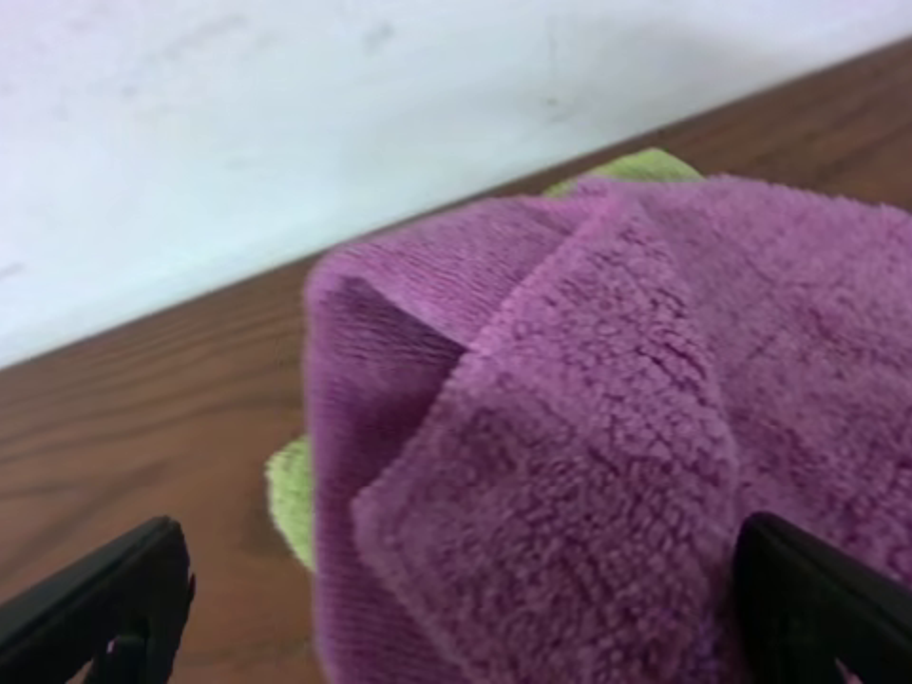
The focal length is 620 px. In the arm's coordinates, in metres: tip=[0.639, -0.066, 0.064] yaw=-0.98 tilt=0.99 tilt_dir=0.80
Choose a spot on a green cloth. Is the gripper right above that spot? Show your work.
Green cloth: pixel (289, 472)
Going straight down, the gripper lands at: (534, 615)
Error right in the picture ≈ -0.054 m
Error up in the picture ≈ 0.031 m
Picture right, in the arm's axes = (cos(yaw), sin(yaw)) = (cos(-0.98), sin(-0.98)) = (0.557, -0.830)
Picture up, in the arm's axes = (-sin(yaw), cos(yaw)) = (0.830, 0.557)
Move = error right × picture right + error up × picture up = -0.054 × (0.557, -0.830) + 0.031 × (0.830, 0.557) = (-0.004, 0.062) m
Goal = tip + move = (0.639, -0.066) + (-0.004, 0.062) = (0.635, -0.004) m
Length of the move = √((-0.004)² + 0.062²) = 0.062 m
Lined up (within 0.02 m)? 0.062 ≥ 0.02, so no
